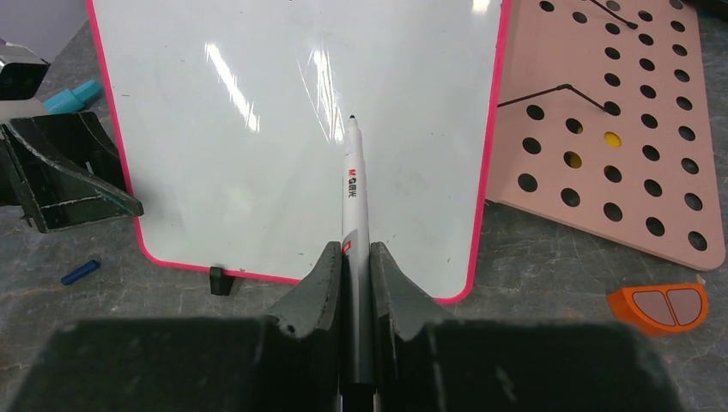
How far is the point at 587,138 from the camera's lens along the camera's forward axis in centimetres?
37.3

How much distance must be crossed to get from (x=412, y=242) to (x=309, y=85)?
15.9 cm

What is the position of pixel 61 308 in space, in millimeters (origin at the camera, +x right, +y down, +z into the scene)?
(-348, 117, 424)

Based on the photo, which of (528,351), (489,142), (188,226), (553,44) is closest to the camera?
(528,351)

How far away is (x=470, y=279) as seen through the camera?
0.327 meters

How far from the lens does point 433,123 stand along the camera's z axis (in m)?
0.288

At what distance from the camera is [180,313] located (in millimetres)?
400

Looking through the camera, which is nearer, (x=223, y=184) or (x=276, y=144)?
(x=276, y=144)

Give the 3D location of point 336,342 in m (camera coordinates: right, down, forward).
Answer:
(-0.006, 0.031, 0.086)

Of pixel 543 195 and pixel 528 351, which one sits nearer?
pixel 528 351

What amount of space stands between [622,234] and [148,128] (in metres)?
0.454

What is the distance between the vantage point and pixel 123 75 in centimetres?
33.5

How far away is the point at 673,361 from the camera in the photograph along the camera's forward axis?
31.7 centimetres

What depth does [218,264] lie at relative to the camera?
392mm

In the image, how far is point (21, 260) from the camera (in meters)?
0.463

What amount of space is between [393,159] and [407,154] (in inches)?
0.47

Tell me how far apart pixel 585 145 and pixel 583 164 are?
0.024m
